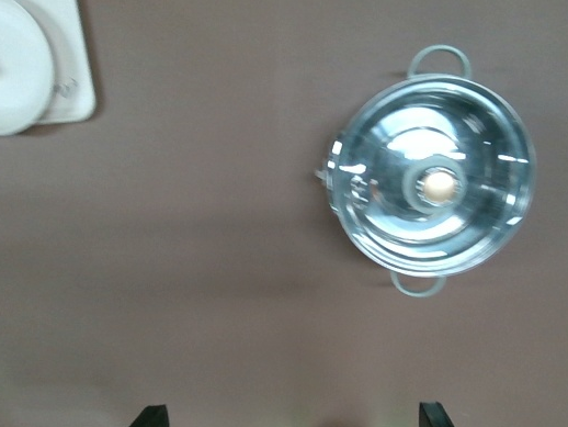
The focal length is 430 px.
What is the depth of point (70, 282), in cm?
73.3
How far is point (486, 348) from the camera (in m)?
0.71
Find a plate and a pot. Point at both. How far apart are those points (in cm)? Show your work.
Plate: at (8, 63), depth ≈ 63.4 cm
Pot: at (435, 189), depth ≈ 50.6 cm
Gap in the image plane ≈ 64.5 cm
Depth gap = 63.4 - 50.6 = 12.8 cm
Straight-line distance = √(gap in the image plane² + depth gap²) = √(64.5² + 12.8²) = 65.8 cm
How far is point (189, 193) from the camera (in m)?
0.68
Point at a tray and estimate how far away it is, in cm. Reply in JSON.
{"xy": [82, 96], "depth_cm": 64.2}
